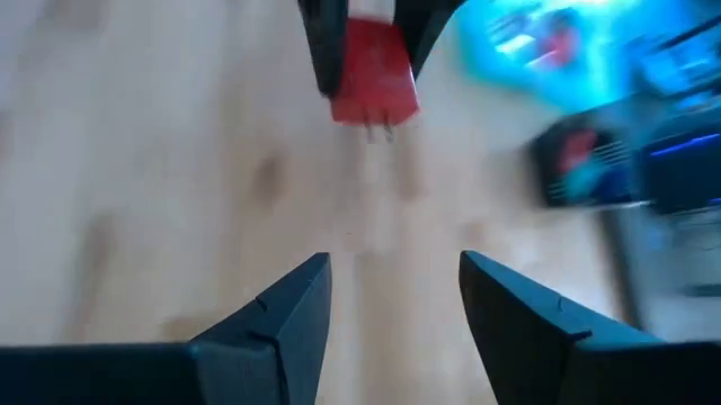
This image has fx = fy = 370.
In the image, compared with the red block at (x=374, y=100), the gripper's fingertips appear lower.
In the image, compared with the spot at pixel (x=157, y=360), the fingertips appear higher.
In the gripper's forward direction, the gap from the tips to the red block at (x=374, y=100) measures 10.6 centimetres.
